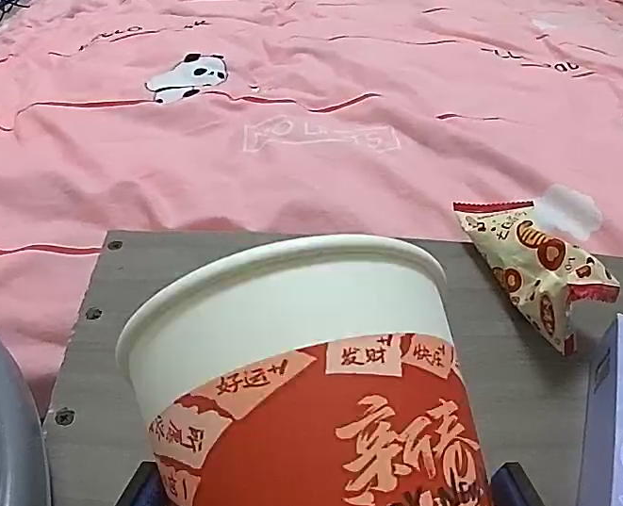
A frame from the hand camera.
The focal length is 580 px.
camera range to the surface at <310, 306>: 91 mm
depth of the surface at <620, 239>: 434 mm
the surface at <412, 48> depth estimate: 739 mm
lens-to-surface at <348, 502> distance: 80 mm
